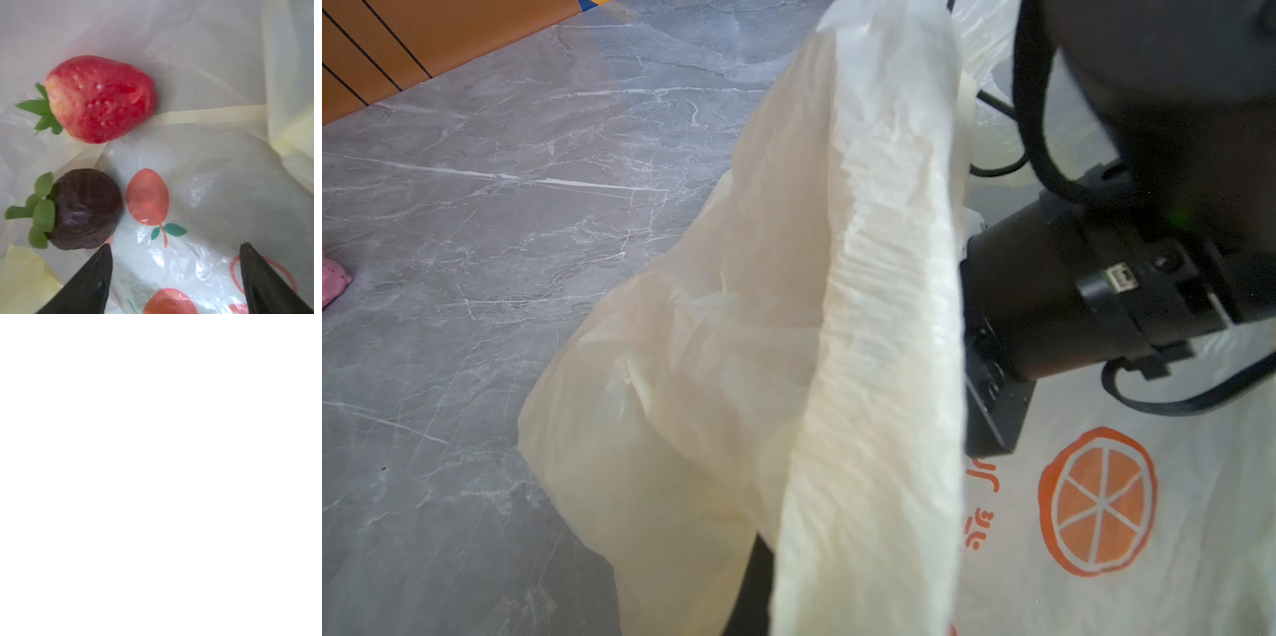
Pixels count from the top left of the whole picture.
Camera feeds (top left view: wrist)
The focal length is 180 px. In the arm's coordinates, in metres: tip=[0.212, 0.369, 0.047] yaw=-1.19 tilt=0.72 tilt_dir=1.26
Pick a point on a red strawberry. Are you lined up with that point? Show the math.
Red strawberry: pixel (99, 98)
Spot straight below the gripper: (199, 229)
Error right in the picture ≈ -0.048 m
Error up in the picture ≈ 0.081 m
Picture right, in the arm's axes = (cos(yaw), sin(yaw)) = (cos(-1.19), sin(-1.19)) = (0.372, -0.928)
Picture up, in the arm's axes = (-sin(yaw), cos(yaw)) = (0.928, 0.372)
Move = error right × picture right + error up × picture up = -0.048 × (0.372, -0.928) + 0.081 × (0.928, 0.372) = (0.057, 0.075) m
New position = tip + move = (0.212, 0.369) + (0.057, 0.075) = (0.269, 0.444) m
Length of the move = √(0.057² + 0.075²) = 0.094 m
Lined up (within 0.02 m)? 0.094 ≥ 0.02, so no
